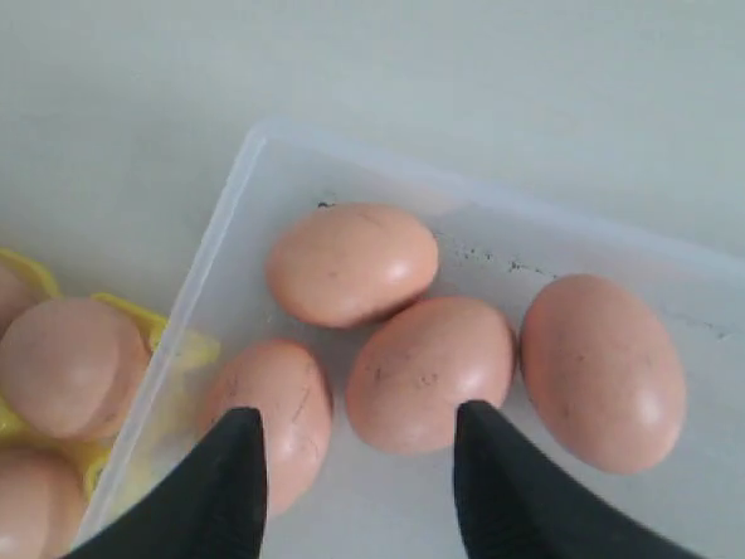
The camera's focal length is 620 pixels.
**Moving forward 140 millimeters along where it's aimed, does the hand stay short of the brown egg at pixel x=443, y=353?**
Nope.

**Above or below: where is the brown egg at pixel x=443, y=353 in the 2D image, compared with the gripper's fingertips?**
The brown egg at pixel x=443, y=353 appears above the gripper's fingertips in the 2D image.

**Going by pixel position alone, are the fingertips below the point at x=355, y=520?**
Nope.

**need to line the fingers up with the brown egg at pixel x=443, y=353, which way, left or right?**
That's right.

